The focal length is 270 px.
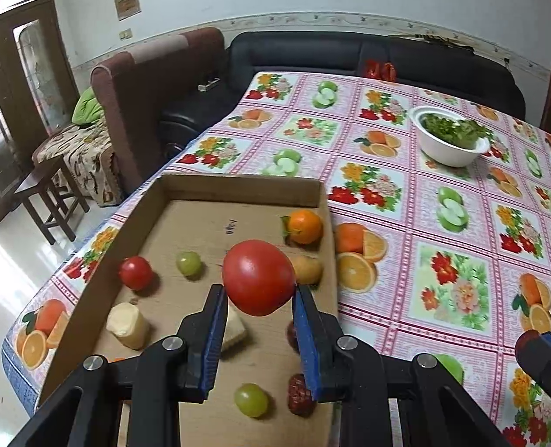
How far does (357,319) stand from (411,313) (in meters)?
0.053

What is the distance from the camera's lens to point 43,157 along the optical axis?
1.624m

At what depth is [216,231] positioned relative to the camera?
289 millimetres

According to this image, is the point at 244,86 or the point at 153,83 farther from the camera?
the point at 244,86

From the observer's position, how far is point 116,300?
22.3 centimetres

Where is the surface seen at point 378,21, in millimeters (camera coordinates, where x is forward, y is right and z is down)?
(1196, 641, -1209)

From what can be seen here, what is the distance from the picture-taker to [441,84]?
110.1 centimetres

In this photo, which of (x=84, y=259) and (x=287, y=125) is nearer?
(x=84, y=259)

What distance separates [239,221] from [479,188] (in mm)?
361

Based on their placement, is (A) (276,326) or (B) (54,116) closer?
(A) (276,326)

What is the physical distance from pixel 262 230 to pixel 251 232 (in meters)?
0.012

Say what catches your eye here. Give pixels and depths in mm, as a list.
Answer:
- small tomato (135, 273): 218 mm
- cardboard box (242, 187): 311 mm
- fruit-print tablecloth (469, 242): 261 mm
- large red tomato (258, 276): 108 mm
- red date (299, 395): 152 mm

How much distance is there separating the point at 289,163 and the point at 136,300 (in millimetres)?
274

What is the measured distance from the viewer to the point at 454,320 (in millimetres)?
200

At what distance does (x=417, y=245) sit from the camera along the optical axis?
0.268 m

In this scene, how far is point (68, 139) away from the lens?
1681mm

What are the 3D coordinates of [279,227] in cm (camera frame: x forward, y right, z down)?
(29.1, 0.5, 0.4)

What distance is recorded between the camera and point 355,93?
495 millimetres
